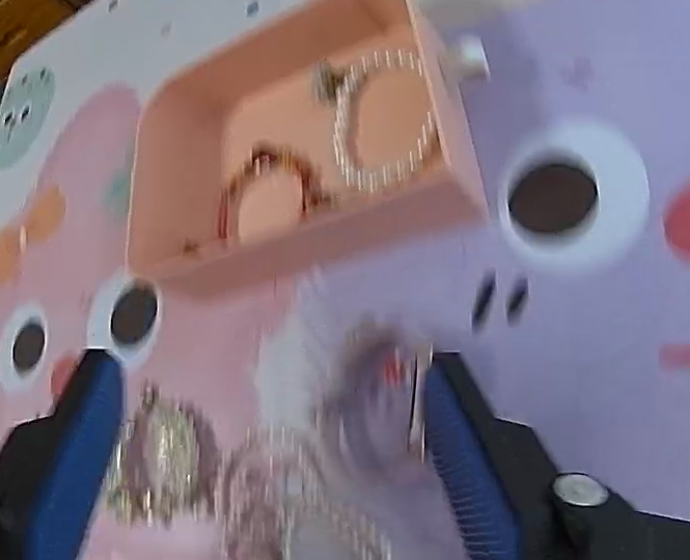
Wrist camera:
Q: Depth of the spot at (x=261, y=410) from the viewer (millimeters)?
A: 306 mm
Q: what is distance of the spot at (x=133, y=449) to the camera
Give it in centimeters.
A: 33.9 cm
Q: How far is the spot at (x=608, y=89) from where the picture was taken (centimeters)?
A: 26.5 cm
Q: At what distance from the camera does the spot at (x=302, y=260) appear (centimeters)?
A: 29.9 cm
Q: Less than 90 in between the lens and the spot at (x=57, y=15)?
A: yes
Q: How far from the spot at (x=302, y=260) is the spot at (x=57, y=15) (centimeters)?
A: 115.0 cm
